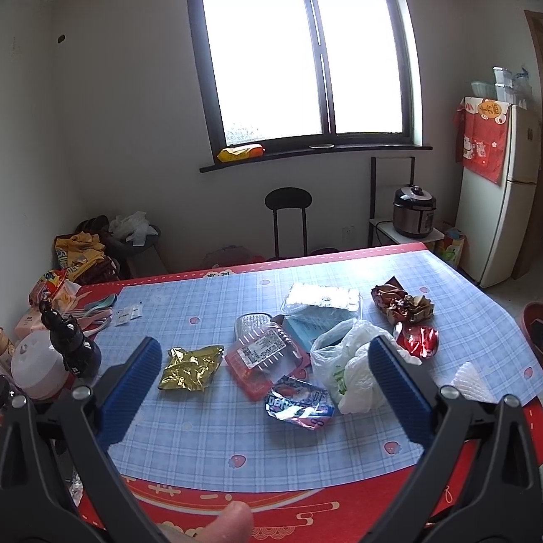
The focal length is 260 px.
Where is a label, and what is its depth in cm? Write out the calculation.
Pixel: (269, 343)
Edge pixels: (243, 360), (280, 337)
Size in pixels = √((280 − 243)² + (360 − 337)²) = 44 px
Physical size ≈ 8.3 cm
Distance from the camera = focal length × physical size / size in pixels = 260 × 8.3 / 44 = 49.0 cm
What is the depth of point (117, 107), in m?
1.041
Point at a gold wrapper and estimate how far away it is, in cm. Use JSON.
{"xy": [190, 370], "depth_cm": 49.8}
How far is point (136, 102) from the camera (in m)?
1.059
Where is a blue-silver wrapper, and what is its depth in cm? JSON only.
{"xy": [292, 400], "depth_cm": 41.2}
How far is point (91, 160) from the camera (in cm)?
115.0
